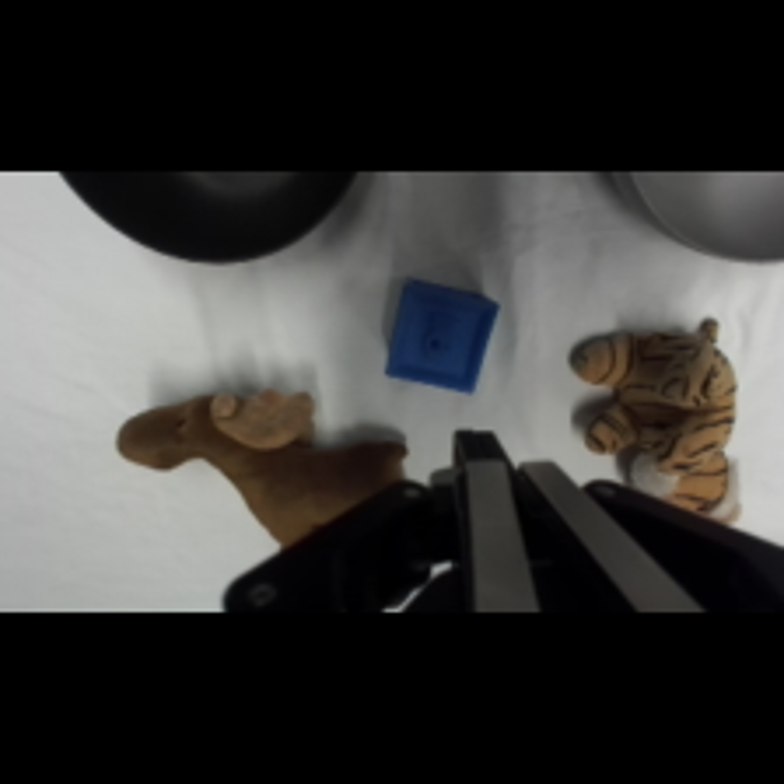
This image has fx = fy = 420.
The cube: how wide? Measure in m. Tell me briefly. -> The real width of the cube is roughly 0.056 m.
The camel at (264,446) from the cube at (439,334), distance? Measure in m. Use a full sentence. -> Measured point to point, the camel and the cube are 0.128 m apart.
